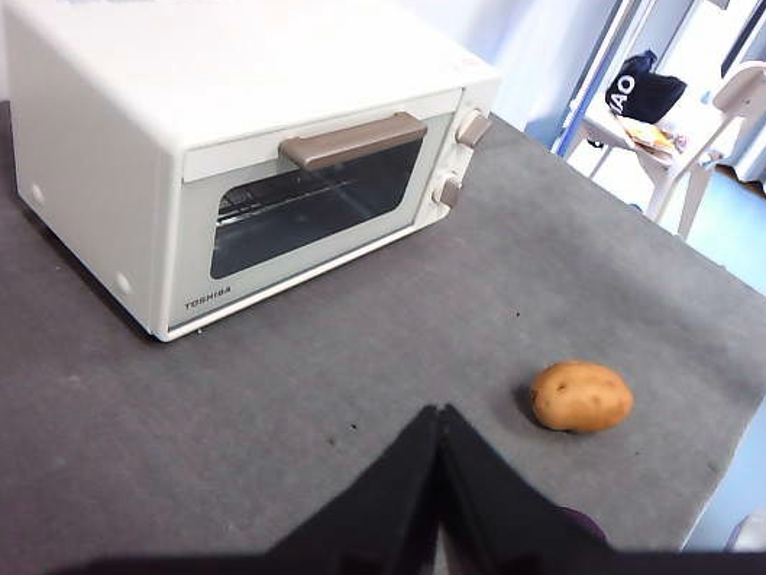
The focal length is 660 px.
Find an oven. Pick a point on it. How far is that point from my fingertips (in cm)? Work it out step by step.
Where the fingertips would meet: at (443, 452), depth ≈ 12.3 cm
Oven: at (255, 133), depth ≈ 43.0 cm
Forward = object depth − fingertip depth = 43.0 − 12.3 = 30.7 cm
Right of the fingertips ≈ -12.0 cm
Down from the fingertips ≈ -13.5 cm
Distance = √(forward² + right² + down²) = √(30.7² + (-12.0)² + (-13.5)²) = 35.6 cm
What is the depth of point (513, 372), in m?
0.636
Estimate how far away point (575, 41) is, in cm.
169.3
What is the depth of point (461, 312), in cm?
67.7
